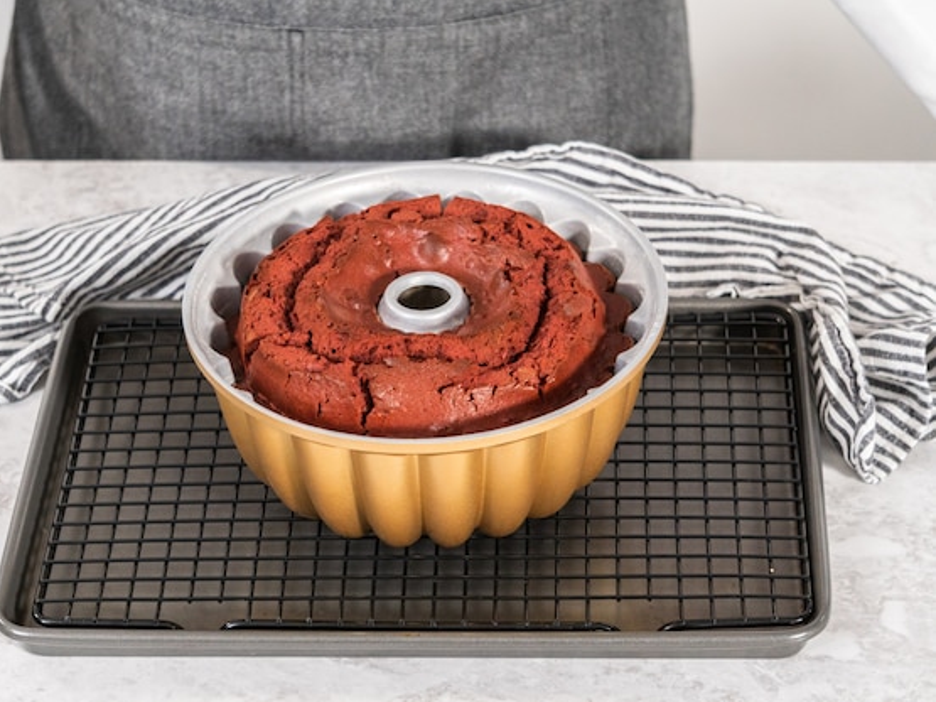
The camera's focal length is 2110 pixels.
> Work out how far the dark baking tray located at [317, 591] is from the bundt cake pan located at [439, 463].
11.5 centimetres
> What is the maximum extent of the dark baking tray?
44.2 centimetres
> Roughly how long would you say the cracked cake crust is?
20.9 centimetres
> Tell me if the bundt cake pan located at [439, 463] would slide into a 37 centimetres opening without touching the sides. True or false?
True
